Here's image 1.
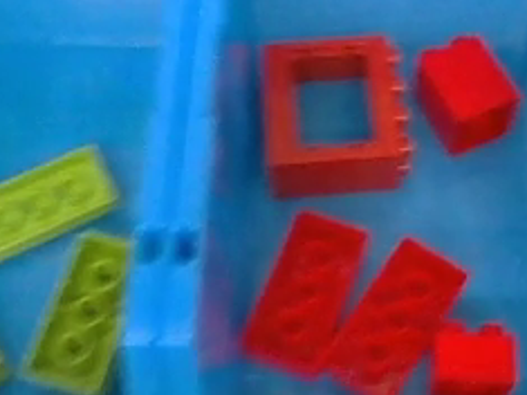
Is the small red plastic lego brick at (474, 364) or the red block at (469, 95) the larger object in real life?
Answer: the red block
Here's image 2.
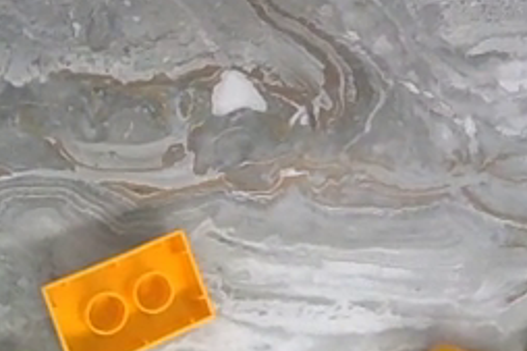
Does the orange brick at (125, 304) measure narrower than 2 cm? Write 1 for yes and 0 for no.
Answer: 0
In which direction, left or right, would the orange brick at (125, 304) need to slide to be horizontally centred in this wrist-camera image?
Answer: right
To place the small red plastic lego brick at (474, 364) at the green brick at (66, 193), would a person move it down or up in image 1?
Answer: up
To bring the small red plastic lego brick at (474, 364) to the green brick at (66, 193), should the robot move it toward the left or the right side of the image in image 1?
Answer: left
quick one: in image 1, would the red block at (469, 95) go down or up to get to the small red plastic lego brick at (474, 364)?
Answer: down
